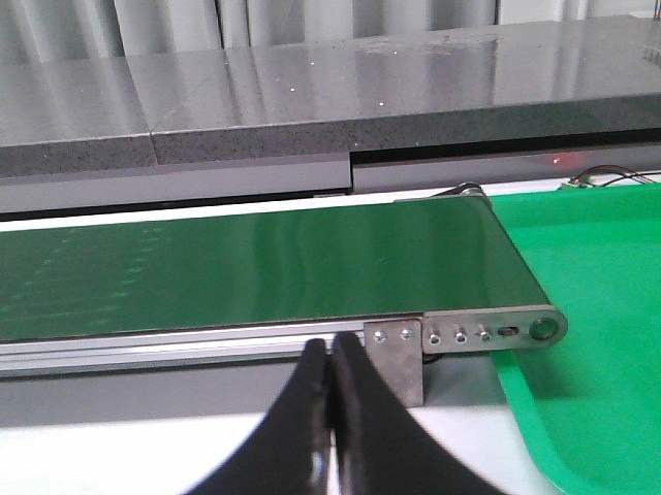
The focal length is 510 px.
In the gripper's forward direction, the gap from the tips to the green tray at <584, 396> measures 16.3 cm.
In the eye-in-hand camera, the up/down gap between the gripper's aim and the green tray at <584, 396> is 13.2 cm down.
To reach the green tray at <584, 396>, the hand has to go right.
